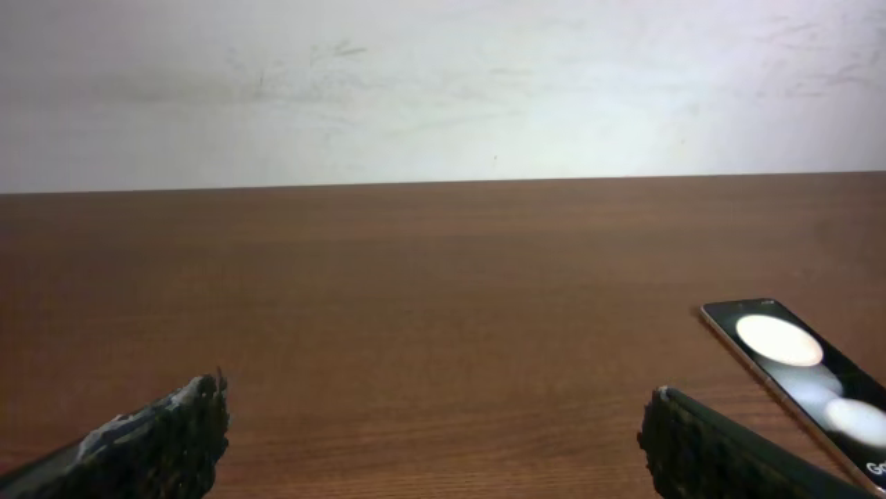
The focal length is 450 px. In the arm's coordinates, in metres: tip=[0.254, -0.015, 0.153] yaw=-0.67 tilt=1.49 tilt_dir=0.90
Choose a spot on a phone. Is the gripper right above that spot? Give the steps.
Phone: at (828, 392)
Going straight down, the gripper lands: below the picture
Error right in the picture ≈ 0.261 m
Error up in the picture ≈ 0.147 m
Picture right, in the arm's axes = (cos(yaw), sin(yaw)) = (cos(-0.67), sin(-0.67)) = (0.784, -0.621)
Picture up, in the arm's axes = (-sin(yaw), cos(yaw)) = (0.621, 0.784)
Move = error right × picture right + error up × picture up = 0.261 × (0.784, -0.621) + 0.147 × (0.621, 0.784) = (0.296, -0.047) m
Goal = tip + move = (0.254, -0.015) + (0.296, -0.047) = (0.550, -0.062) m
Length of the move = √(0.296² + (-0.047)²) = 0.300 m
Lined up (within 0.02 m)? 0.300 ≥ 0.02, so no
